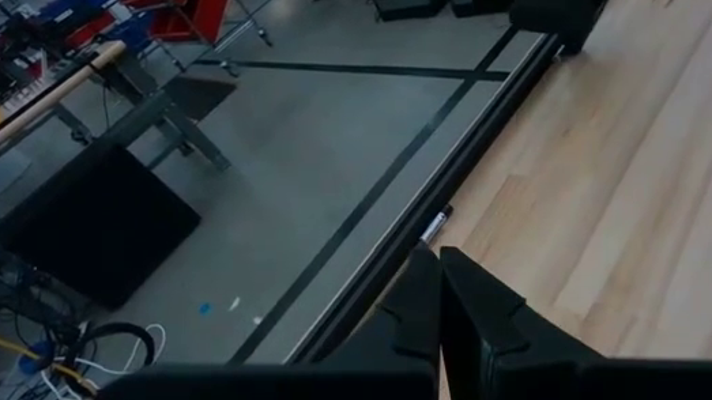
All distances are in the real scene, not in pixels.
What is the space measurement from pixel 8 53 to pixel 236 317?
89.93 inches

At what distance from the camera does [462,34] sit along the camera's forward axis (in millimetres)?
2404

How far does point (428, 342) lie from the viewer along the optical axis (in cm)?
6.3

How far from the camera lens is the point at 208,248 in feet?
7.208

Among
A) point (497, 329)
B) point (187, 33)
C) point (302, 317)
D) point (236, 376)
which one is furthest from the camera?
point (187, 33)

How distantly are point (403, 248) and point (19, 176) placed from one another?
426.8 centimetres

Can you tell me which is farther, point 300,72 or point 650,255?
point 300,72

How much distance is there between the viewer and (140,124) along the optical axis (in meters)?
2.259

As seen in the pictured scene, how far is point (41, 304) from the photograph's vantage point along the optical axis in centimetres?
223.1

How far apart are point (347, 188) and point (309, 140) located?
0.564 m

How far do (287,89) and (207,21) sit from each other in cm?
108.0

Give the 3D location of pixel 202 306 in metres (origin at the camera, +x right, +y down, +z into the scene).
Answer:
(-0.650, 0.454, 1.927)

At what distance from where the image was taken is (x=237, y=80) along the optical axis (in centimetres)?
360.0

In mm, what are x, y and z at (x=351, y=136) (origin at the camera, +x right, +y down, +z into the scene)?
(-17, -321, 2239)

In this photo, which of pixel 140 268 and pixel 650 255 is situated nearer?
pixel 650 255

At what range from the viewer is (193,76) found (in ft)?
13.804

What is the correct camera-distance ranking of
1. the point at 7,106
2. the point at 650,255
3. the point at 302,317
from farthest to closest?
the point at 7,106
the point at 302,317
the point at 650,255

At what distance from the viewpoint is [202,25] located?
3.505 metres

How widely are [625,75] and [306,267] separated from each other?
147.7cm

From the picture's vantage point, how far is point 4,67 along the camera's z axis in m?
2.726

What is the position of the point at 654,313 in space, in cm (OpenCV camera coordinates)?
(18.7, 7.1, 26.2)

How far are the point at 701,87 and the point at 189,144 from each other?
2.615 metres
